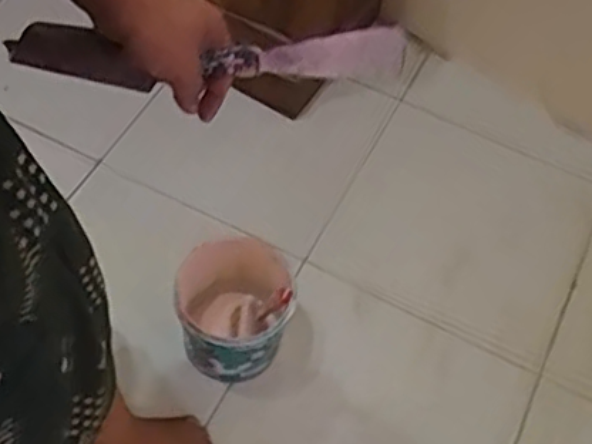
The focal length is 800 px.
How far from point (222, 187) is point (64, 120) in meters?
0.280

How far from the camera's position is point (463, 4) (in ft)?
4.400

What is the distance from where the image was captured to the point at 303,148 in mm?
1365

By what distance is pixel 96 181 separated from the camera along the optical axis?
124.3 centimetres

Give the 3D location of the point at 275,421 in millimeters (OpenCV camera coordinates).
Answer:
(-29, 277, 1102)

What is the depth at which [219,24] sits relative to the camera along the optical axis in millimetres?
559

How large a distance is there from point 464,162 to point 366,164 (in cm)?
16.6

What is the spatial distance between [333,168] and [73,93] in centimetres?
44.6

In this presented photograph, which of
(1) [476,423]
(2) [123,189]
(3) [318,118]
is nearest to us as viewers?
(1) [476,423]

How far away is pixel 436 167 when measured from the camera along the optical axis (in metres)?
1.355

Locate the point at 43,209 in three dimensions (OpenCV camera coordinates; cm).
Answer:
(-20.1, -1.0, 62.7)

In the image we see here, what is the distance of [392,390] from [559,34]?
0.578 m

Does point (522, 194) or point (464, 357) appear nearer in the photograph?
point (464, 357)

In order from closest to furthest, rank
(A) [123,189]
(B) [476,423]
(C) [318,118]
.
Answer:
(B) [476,423] → (A) [123,189] → (C) [318,118]

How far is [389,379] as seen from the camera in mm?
1152

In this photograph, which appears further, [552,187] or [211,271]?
[552,187]

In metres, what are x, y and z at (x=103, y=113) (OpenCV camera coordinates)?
(-0.313, -0.177, 1.282)

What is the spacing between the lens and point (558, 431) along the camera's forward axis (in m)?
1.115

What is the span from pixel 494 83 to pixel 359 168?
28.8cm

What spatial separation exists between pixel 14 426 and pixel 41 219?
0.546 feet

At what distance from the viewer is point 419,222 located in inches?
52.29

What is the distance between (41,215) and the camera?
24.68 inches

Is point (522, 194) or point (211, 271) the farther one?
point (522, 194)
